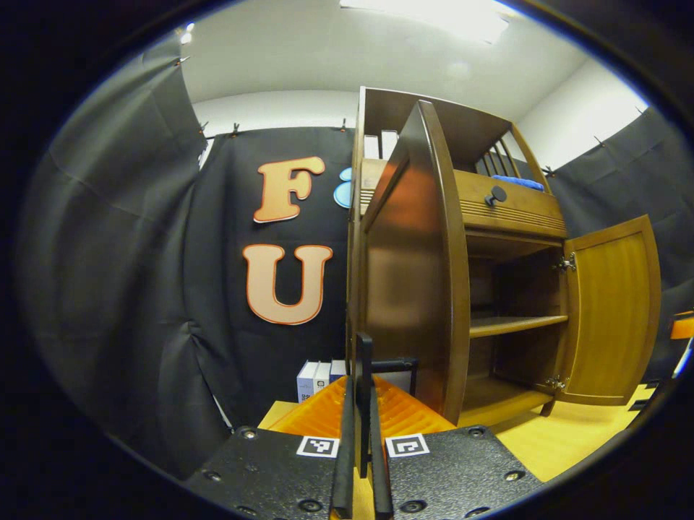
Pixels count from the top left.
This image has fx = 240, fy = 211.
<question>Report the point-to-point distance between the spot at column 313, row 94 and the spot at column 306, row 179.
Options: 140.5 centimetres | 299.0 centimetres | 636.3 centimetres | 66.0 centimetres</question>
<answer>140.5 centimetres</answer>
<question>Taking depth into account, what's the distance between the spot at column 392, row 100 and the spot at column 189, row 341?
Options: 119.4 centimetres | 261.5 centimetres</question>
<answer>119.4 centimetres</answer>
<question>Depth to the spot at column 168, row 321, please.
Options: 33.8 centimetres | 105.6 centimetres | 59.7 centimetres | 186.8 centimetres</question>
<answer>59.7 centimetres</answer>
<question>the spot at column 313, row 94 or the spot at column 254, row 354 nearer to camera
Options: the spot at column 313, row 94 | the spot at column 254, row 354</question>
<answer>the spot at column 254, row 354</answer>
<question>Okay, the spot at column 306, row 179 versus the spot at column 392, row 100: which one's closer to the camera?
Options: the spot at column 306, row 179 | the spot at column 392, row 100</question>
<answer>the spot at column 392, row 100</answer>
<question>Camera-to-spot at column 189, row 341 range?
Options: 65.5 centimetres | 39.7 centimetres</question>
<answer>65.5 centimetres</answer>
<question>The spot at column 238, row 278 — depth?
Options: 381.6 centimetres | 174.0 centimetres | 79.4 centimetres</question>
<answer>79.4 centimetres</answer>
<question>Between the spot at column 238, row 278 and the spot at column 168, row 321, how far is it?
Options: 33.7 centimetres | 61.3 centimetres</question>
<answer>33.7 centimetres</answer>
